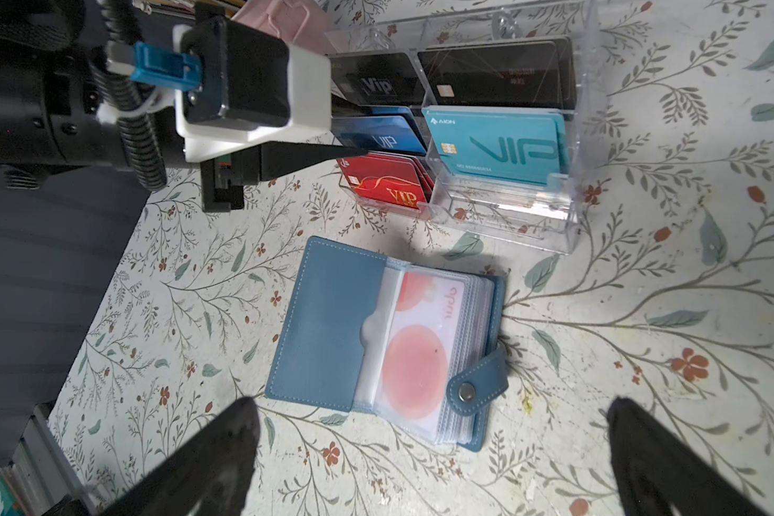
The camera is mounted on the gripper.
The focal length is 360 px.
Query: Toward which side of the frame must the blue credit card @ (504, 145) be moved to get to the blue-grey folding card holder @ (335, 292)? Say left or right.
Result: left
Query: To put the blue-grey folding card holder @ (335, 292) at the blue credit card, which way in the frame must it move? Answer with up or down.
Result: up
